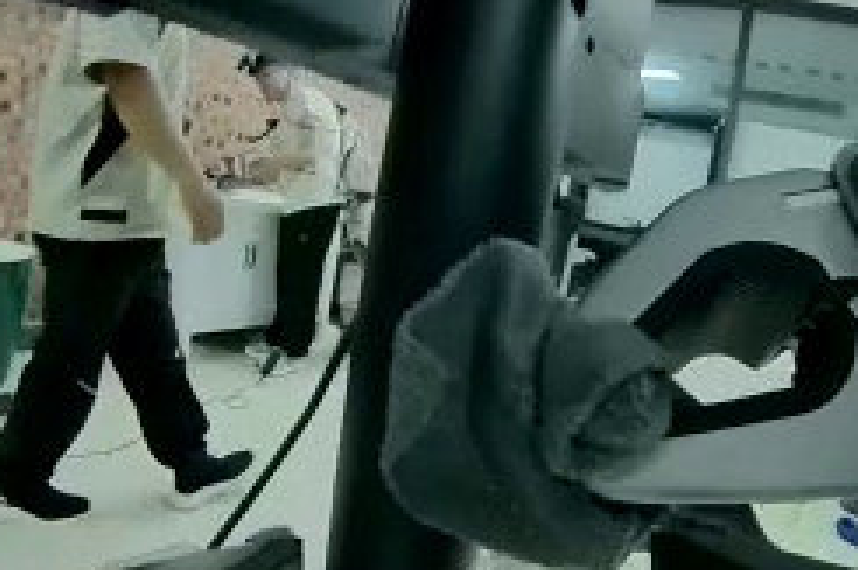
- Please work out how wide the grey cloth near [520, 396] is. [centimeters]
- about 6.1 centimeters
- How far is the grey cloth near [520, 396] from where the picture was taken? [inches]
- about 4.3 inches
